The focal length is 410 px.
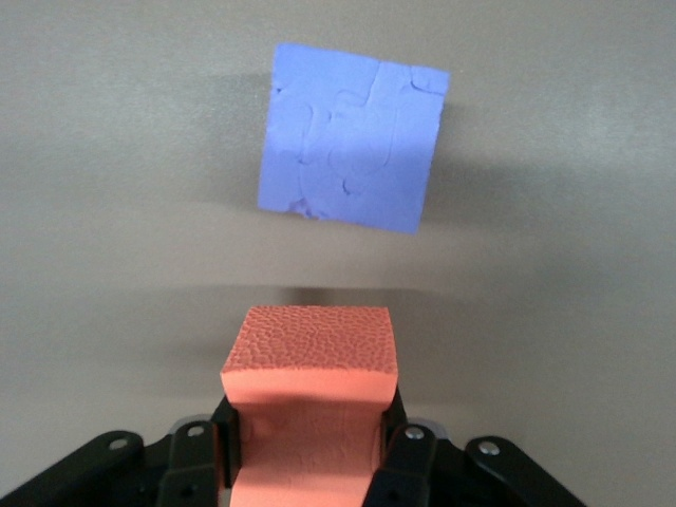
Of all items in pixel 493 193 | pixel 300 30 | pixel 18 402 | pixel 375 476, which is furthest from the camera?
pixel 18 402

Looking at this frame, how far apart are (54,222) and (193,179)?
0.077m

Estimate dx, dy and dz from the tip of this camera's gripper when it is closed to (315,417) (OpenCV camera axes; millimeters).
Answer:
(2, -9, -28)

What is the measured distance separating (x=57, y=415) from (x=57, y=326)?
2.26 inches

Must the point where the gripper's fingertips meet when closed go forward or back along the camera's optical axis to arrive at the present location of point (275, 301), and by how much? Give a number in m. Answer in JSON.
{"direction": "forward", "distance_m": 0.060}

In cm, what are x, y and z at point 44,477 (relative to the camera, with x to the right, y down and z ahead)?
(-6.9, 5.1, 9.5)

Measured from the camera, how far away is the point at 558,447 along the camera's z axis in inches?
9.93

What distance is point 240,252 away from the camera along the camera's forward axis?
0.217 meters

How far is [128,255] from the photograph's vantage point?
0.708 feet

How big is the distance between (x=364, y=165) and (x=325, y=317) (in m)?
0.063

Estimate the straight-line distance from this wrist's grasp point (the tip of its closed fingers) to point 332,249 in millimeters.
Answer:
86

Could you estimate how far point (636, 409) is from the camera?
0.809 feet

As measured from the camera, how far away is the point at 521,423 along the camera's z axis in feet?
0.811

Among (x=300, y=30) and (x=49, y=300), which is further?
(x=49, y=300)

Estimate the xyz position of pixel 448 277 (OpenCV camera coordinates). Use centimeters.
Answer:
(5.8, 1.0, 22.3)

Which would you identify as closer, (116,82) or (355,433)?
(355,433)

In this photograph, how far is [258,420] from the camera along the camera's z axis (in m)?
0.136

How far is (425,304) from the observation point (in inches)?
8.91

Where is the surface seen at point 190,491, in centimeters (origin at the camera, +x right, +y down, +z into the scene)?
(-3.2, 4.9, 8.5)

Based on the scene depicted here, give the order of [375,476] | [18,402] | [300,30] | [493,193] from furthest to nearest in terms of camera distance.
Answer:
[18,402], [493,193], [300,30], [375,476]

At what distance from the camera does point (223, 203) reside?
0.689 ft

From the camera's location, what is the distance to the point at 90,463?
0.329 ft

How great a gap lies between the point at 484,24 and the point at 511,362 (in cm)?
18.0

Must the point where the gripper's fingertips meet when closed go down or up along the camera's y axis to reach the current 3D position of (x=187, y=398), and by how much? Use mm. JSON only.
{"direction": "down", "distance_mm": 20}

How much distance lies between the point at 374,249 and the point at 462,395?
0.341 ft

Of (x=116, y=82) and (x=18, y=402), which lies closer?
(x=116, y=82)

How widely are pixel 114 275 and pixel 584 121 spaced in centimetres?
25.6
